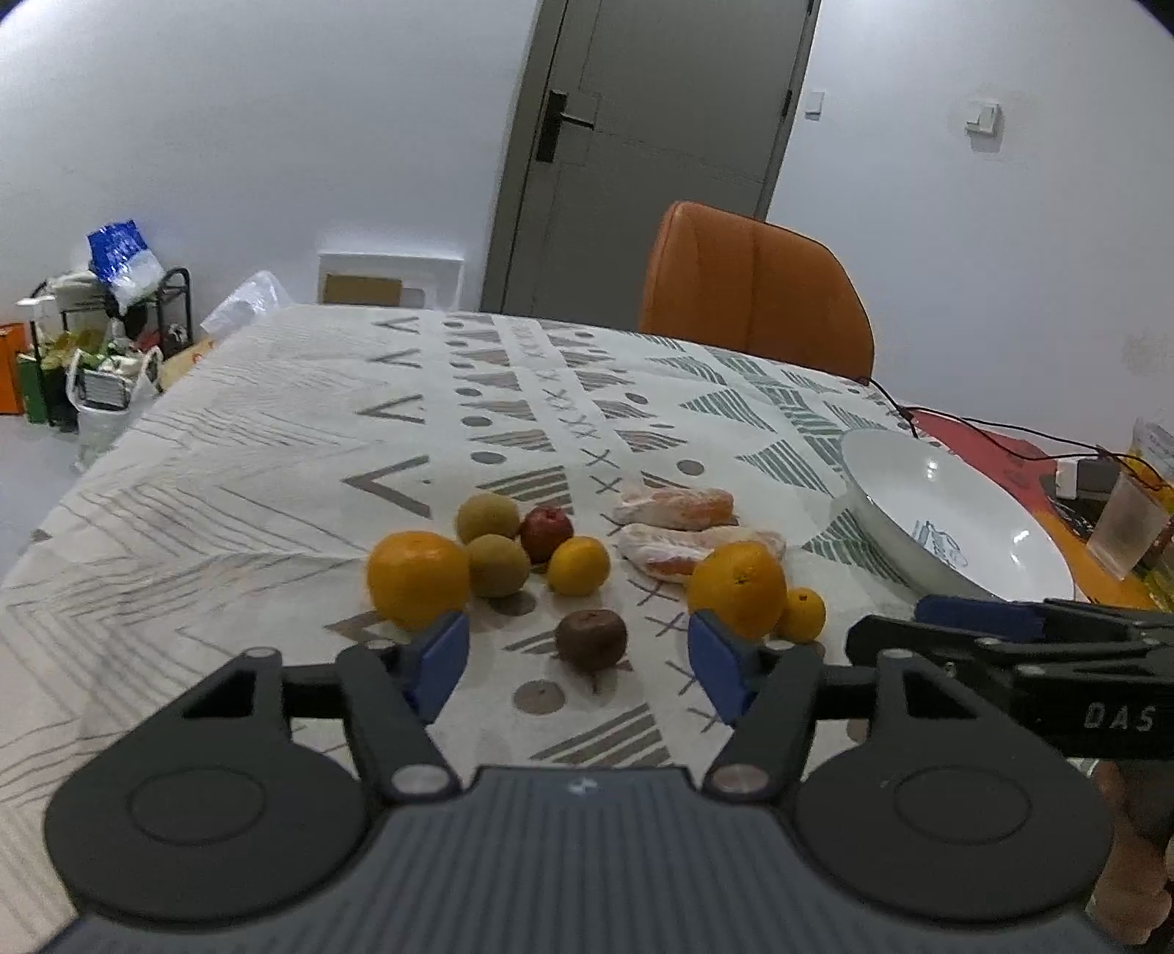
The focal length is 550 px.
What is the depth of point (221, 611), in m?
0.167
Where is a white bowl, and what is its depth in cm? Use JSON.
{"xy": [954, 507], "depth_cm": 35.7}
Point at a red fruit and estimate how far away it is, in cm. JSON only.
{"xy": [545, 533], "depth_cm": 23.1}
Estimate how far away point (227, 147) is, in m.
1.135
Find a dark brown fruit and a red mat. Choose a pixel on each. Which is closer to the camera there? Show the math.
Dark brown fruit: at (591, 641), depth ~ 18.6 cm
Red mat: at (981, 446), depth ~ 59.1 cm
Depths: 18.6 < 59.1
Closer: dark brown fruit
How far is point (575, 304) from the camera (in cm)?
168.9
